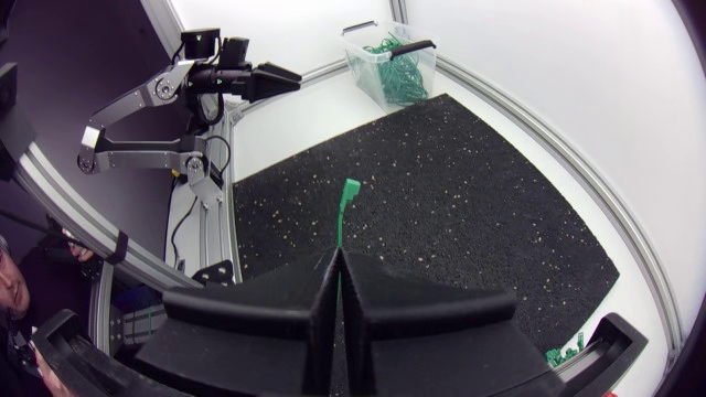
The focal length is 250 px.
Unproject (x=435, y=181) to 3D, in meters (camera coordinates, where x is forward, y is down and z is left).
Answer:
(0.432, -0.008, -0.167)

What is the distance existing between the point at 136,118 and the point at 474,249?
2.07m

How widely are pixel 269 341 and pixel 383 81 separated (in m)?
0.57

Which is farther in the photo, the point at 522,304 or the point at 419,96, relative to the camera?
the point at 419,96

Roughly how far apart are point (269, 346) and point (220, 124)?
0.84m

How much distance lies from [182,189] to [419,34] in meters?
0.79

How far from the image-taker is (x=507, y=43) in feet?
1.40

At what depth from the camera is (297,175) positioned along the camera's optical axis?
1.722 feet

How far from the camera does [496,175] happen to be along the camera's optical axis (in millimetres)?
402

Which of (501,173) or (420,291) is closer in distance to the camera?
(420,291)

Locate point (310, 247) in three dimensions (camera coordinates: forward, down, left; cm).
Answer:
(40.9, 10.3, 5.4)

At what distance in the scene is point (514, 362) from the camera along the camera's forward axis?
0.03 m

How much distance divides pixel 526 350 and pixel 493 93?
2.176ft

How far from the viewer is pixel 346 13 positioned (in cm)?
71.0

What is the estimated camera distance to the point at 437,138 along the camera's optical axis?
498 mm

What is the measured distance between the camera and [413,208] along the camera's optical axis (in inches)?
16.07

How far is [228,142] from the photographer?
681mm

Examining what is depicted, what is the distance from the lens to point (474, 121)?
503 millimetres

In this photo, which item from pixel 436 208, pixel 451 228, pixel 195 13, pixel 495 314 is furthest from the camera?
pixel 195 13

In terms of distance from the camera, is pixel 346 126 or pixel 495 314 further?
pixel 346 126

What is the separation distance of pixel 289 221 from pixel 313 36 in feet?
2.08

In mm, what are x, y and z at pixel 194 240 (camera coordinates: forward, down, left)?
(497, 127, 341)

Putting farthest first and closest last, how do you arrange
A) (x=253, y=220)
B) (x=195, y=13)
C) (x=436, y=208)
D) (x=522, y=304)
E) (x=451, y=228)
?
(x=195, y=13)
(x=253, y=220)
(x=436, y=208)
(x=451, y=228)
(x=522, y=304)
